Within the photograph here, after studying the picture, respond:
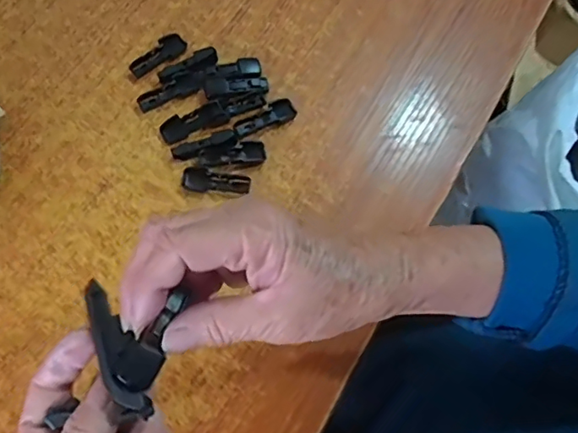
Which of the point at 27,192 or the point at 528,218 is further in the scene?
the point at 27,192

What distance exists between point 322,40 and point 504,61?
153mm

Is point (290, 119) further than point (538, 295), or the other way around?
point (290, 119)

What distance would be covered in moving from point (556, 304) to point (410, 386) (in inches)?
6.10

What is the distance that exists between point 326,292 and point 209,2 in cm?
32.6

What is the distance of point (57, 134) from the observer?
0.417 meters

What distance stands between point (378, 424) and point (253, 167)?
0.699ft

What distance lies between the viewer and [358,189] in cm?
42.5

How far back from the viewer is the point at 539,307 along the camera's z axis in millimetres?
297

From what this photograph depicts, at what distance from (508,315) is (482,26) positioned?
0.284m

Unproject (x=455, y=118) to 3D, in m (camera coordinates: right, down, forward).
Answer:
(0.134, -0.079, 0.451)

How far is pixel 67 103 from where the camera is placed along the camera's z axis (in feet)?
1.405

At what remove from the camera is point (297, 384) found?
37.0 cm

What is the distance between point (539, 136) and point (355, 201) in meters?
0.157

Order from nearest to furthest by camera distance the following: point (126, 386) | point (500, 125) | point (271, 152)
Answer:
point (126, 386), point (271, 152), point (500, 125)

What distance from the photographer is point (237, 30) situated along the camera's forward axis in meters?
0.465

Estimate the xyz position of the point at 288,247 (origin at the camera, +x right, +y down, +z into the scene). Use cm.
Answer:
(-0.1, 1.4, 24.3)

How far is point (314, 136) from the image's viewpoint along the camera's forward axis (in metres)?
0.435

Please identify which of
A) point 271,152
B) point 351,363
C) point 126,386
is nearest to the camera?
point 126,386

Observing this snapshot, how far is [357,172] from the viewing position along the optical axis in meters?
0.429

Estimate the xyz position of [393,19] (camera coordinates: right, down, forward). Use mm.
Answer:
(90, -171, 481)

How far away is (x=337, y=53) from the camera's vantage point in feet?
1.526

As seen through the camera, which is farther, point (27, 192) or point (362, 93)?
point (362, 93)
